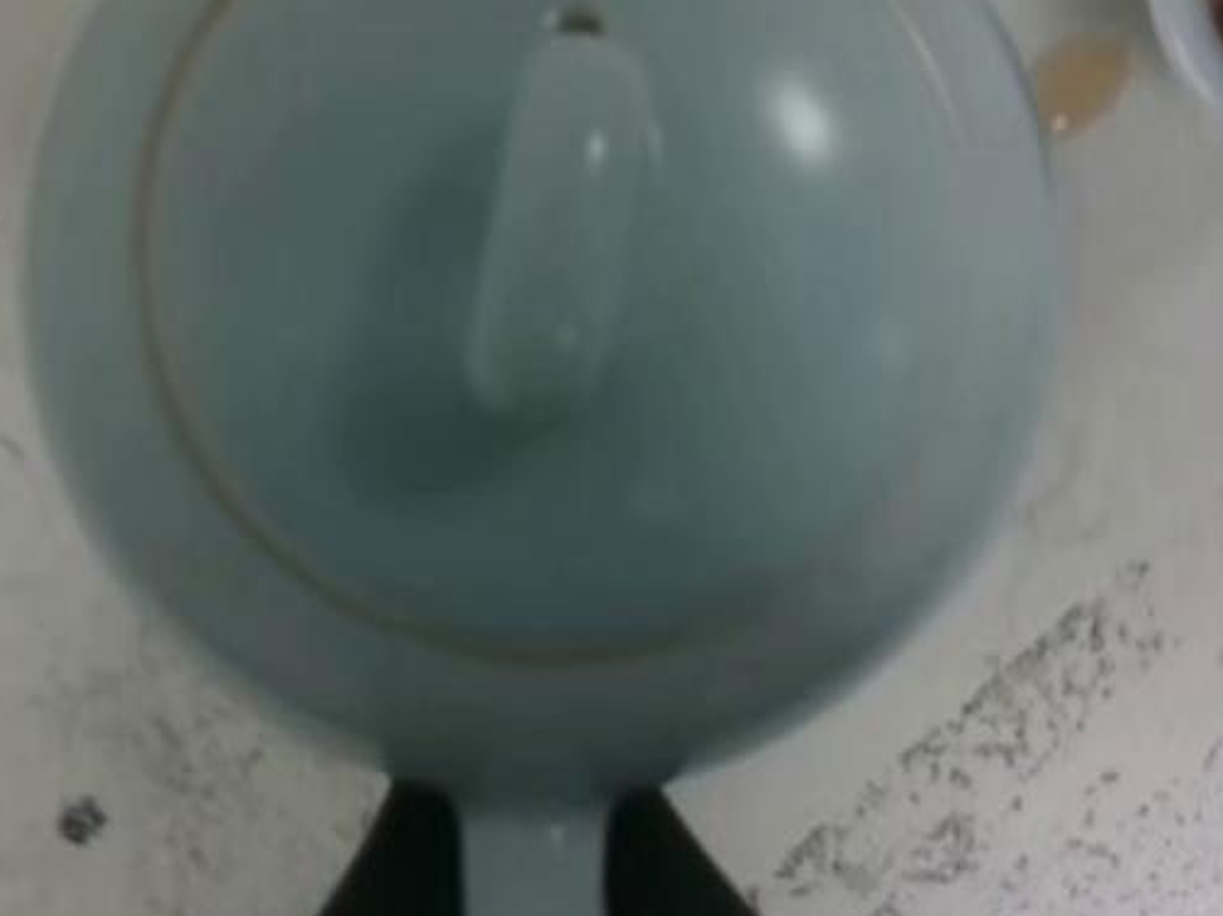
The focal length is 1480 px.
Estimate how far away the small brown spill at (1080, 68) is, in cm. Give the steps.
Actual size ≈ 1.3 cm
Endpoints: (1076, 36), (1088, 123)
Apparent size = √((1088 - 1076)² + (123 - 36)²) = 88 px
Distance = focal length · actual size / apparent size = 1480 · 1.3 / 88 = 21.9 cm
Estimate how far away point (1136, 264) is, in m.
0.220
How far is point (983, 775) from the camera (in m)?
0.229
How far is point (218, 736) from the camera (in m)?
0.258
